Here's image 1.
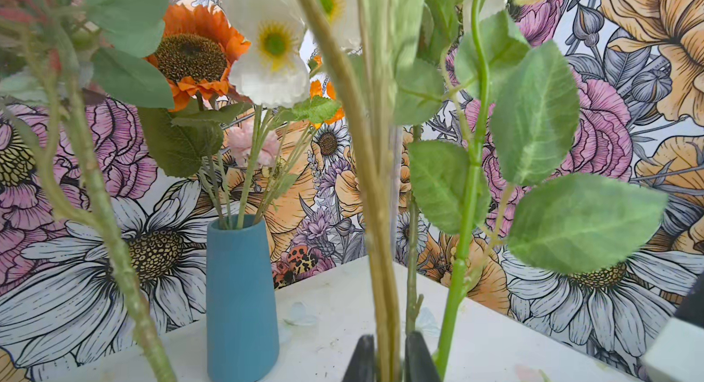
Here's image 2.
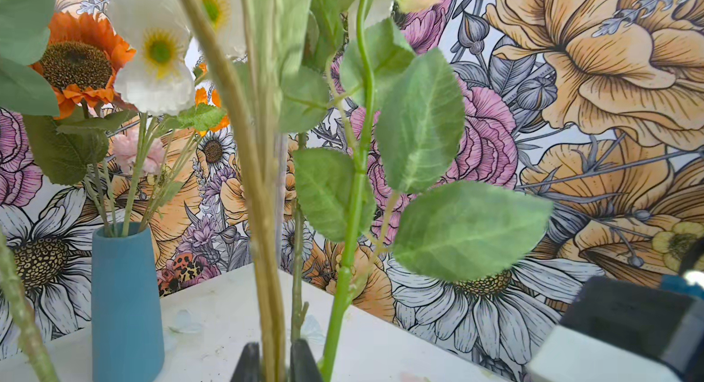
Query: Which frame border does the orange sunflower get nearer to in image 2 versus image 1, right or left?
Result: left
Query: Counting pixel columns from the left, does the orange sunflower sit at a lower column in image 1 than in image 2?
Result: no
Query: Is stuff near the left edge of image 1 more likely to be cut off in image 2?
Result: yes
